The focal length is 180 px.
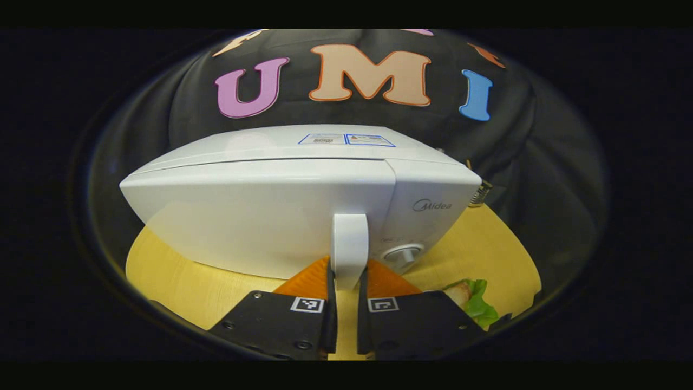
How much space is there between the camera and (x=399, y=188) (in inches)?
4.16

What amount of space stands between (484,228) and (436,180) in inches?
16.61

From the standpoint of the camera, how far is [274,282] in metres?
0.21

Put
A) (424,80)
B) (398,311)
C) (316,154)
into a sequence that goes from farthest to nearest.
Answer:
(424,80) → (316,154) → (398,311)

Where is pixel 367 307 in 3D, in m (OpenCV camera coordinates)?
(0.010, 0.063, 0.070)

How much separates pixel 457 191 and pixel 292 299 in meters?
0.14

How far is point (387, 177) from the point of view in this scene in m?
0.10

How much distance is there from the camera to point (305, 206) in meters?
0.11

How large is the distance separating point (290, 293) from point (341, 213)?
6.8cm

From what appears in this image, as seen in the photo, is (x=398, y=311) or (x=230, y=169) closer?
(x=398, y=311)

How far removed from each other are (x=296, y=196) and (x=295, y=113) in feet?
1.50

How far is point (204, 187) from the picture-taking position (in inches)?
3.69

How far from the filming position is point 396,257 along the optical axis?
0.17 m

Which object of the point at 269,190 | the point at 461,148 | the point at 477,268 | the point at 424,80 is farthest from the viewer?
the point at 461,148

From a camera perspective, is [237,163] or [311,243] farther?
[311,243]

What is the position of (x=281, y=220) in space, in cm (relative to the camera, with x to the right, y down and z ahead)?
(-4.8, 1.9, 11.9)

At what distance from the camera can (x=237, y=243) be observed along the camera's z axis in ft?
0.47

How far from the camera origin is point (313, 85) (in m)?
0.38

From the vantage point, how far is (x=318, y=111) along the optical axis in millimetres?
438

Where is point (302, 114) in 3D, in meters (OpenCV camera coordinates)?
(-0.132, -0.279, 0.443)

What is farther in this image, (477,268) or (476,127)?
(476,127)

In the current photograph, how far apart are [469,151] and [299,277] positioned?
0.66 m

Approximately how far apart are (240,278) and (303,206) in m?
0.22
